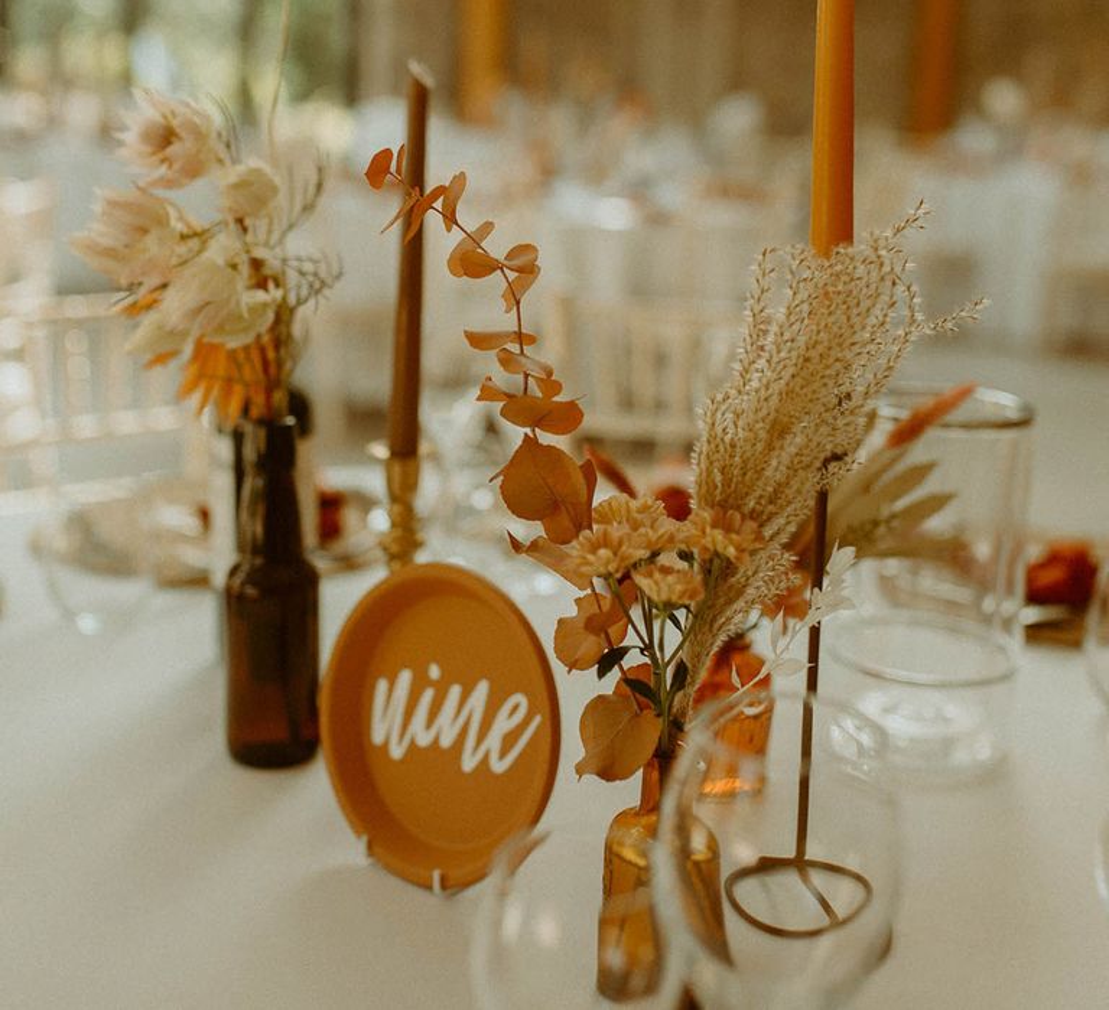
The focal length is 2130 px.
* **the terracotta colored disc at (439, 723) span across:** 0.20 metres.
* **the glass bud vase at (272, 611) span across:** 0.06 metres.
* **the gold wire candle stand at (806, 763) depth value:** 1.09 metres.
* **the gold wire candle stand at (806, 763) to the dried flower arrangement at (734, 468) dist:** 0.16 metres.
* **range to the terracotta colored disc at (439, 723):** 1.32 metres.
